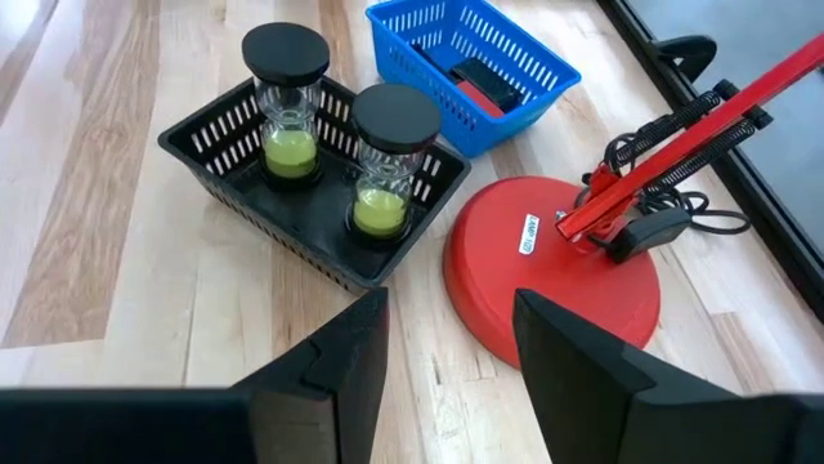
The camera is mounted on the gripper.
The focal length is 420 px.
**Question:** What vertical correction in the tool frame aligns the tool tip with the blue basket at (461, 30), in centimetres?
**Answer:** up: 9.9 cm

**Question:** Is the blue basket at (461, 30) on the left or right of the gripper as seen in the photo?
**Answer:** right

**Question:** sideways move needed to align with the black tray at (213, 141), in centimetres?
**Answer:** left: 13.7 cm

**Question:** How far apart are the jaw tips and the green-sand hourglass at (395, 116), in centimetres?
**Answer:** 13.0 cm

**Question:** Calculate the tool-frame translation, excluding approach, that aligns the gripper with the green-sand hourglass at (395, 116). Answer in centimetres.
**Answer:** left: 2.0 cm; up: 3.7 cm

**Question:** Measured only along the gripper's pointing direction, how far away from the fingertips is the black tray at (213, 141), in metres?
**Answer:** 0.172 m

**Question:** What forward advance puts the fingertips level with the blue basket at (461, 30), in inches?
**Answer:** 13.9 in

